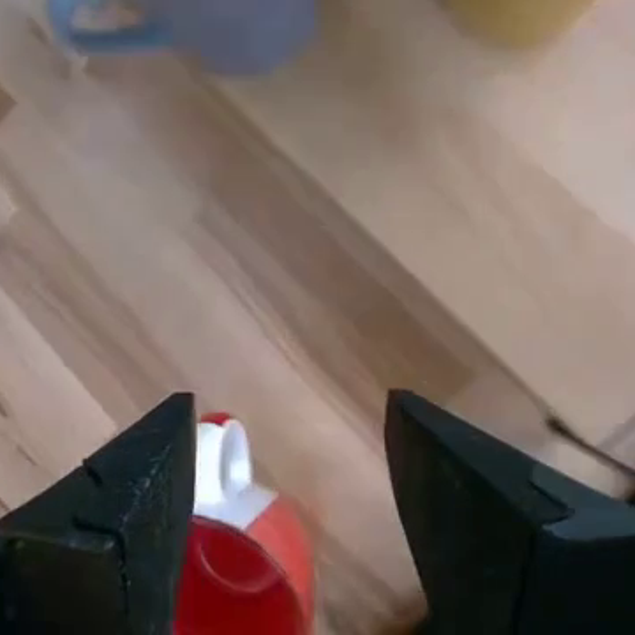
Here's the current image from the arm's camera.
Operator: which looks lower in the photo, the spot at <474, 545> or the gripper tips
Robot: The spot at <474, 545> is lower in the photo.
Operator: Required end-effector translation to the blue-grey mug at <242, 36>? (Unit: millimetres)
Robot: 10 mm left, 82 mm up and 162 mm forward, relative to the hand.
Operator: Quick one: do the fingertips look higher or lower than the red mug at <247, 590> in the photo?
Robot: In the photo, the fingertips appear higher than the red mug at <247, 590>.
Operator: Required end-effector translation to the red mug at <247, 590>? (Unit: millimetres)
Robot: 6 mm left, 191 mm down and 142 mm forward, relative to the hand.
